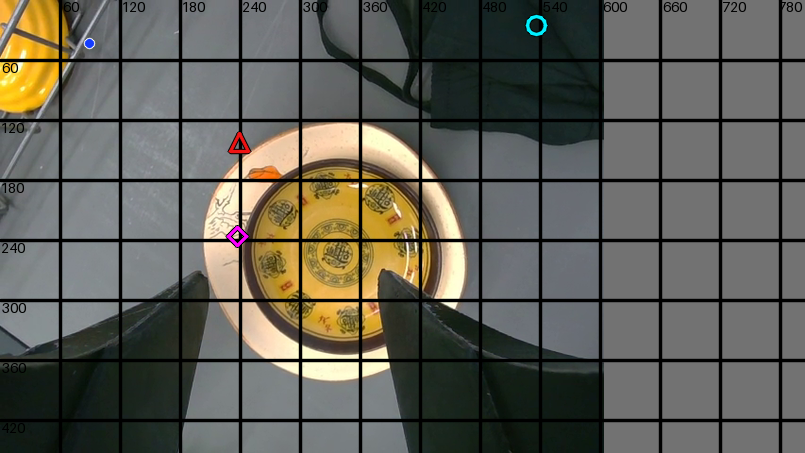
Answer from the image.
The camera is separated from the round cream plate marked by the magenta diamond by 31.1 cm.
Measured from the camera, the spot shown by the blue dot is 34.2 cm away.
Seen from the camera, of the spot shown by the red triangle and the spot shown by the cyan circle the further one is the spot shown by the red triangle.
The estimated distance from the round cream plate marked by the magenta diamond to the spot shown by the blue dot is 23.3 cm.
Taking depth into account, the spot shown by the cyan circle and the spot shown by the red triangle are 22.7 cm apart.
